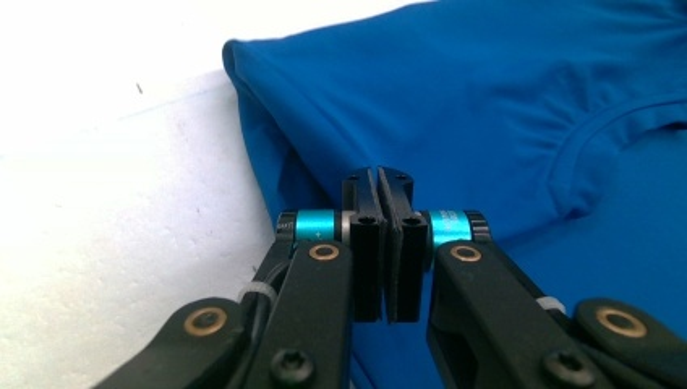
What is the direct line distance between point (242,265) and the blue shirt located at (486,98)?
about 139 mm
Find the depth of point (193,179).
about 127 mm
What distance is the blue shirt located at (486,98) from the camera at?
about 174 mm
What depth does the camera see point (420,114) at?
about 160 mm
